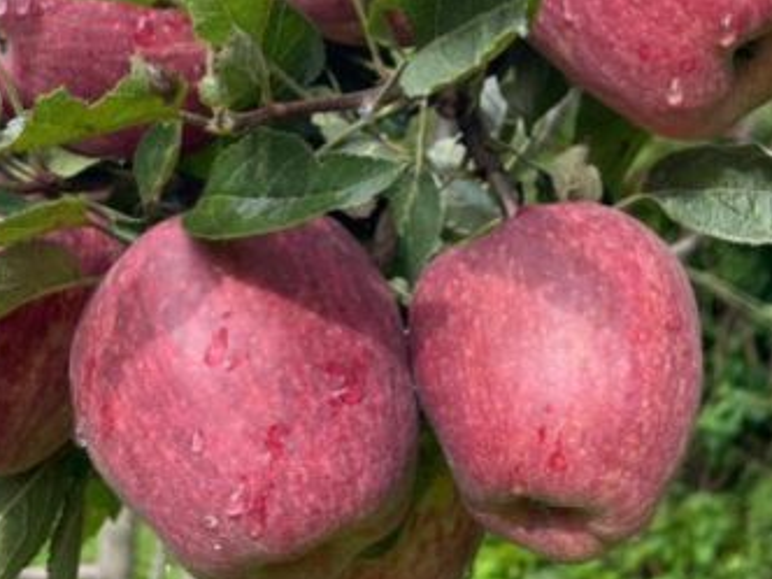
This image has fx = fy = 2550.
How far is the red apple at (249, 401) located from the surface at (40, 49), in millimeters? A rough figure will do.
92 millimeters
Does the surface at (115, 222) fall at a range of less than 800 millimeters from the camera?
yes
If I'm looking through this camera, how far away is the red apple at (249, 401), in millimeters? A rough figure will do.
543 millimeters
Please tell me the depth of the surface at (315, 487) as seen from the camera. In millimeters, please. A rough figure will do.
541 millimeters
How far is the surface at (605, 275) located from the surface at (315, 487), in millimeters? A rough figure will do.
78 millimeters
how far away is the surface at (40, 49) from the camera in this shot
In millimeters, please. A rough figure will do.
572 millimeters
Estimate how far from the lens the surface at (605, 275) is. In millimeters, please. A rough figure will do.
559 millimeters
